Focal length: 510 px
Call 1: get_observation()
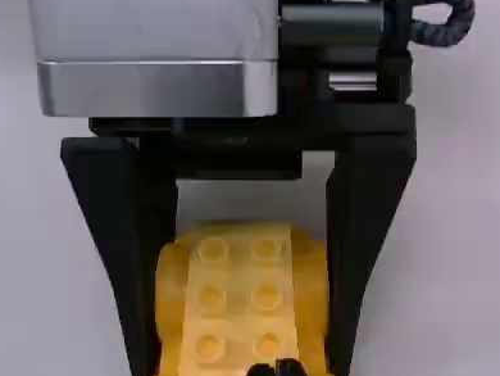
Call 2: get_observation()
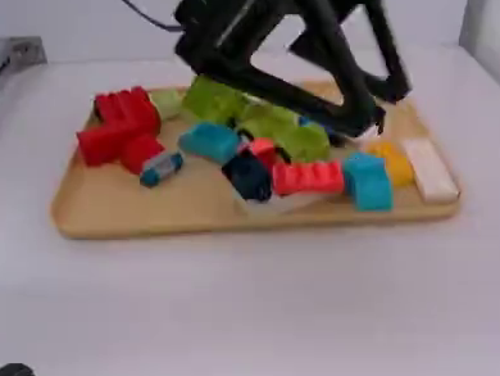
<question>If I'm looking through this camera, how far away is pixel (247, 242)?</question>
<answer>0.434 m</answer>
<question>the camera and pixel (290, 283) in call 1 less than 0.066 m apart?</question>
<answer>nope</answer>
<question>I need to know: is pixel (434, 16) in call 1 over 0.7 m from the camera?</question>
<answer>nope</answer>
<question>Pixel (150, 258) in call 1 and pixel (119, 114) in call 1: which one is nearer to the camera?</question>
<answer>pixel (119, 114) in call 1</answer>
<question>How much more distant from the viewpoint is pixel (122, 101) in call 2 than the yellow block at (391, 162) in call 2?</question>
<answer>0.110 m</answer>
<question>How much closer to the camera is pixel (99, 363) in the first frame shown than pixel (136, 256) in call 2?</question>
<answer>0.248 m</answer>
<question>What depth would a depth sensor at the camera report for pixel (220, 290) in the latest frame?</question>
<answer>0.391 m</answer>
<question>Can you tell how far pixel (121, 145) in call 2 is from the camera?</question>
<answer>0.526 m</answer>
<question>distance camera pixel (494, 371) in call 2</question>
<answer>0.324 m</answer>
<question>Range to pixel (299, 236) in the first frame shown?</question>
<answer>0.163 m</answer>
